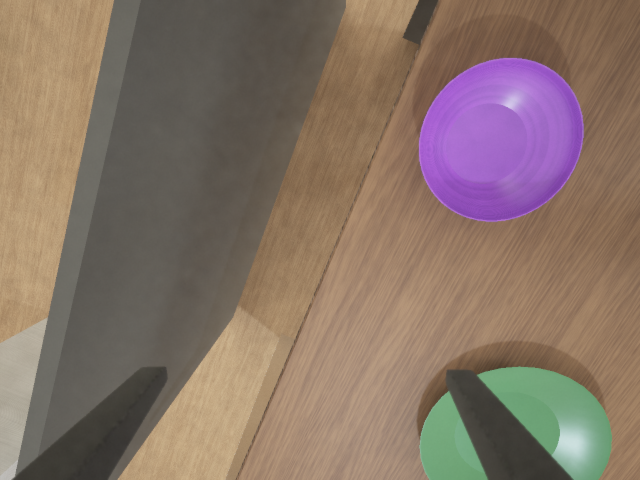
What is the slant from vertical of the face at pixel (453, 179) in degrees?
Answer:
56
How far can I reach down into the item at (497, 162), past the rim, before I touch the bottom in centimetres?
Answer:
3
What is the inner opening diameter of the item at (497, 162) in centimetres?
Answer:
15
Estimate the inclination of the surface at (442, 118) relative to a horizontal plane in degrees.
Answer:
39
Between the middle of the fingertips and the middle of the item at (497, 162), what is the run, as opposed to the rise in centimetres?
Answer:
17
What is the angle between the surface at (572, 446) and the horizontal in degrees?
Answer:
21
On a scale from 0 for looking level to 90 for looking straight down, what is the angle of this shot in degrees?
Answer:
75
